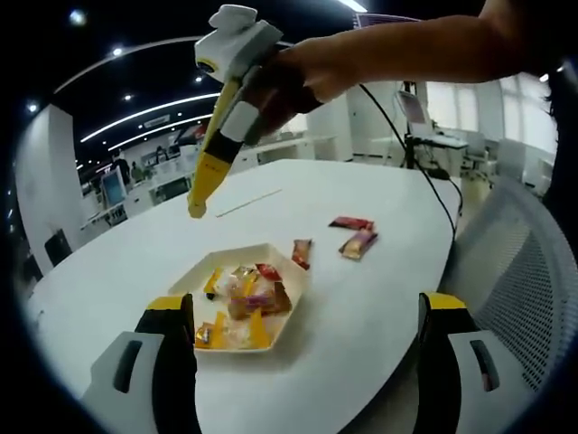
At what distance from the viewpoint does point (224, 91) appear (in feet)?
0.488

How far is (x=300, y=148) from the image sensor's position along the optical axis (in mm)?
3140

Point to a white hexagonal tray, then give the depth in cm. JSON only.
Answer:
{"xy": [282, 271], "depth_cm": 28.5}

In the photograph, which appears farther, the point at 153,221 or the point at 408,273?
the point at 153,221

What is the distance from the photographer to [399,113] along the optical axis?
362.3 centimetres

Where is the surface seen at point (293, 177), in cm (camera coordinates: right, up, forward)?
(-4.0, 17.0, 85.8)

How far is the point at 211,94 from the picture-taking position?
4091 millimetres

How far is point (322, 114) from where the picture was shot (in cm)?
397.9

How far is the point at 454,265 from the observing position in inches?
9.37

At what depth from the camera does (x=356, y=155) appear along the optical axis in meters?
4.820

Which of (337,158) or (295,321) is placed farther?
(337,158)

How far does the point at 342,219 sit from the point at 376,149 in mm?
4759

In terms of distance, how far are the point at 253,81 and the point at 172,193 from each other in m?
3.423

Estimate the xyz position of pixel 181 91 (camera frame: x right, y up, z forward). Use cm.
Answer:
(-307.4, 313.2, 335.7)

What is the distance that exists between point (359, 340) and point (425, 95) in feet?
7.502

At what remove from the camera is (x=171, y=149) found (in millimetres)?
4917

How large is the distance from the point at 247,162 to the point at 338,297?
8.562ft

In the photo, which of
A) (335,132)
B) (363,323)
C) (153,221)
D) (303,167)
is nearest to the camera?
(363,323)

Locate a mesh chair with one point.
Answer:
(515, 271)
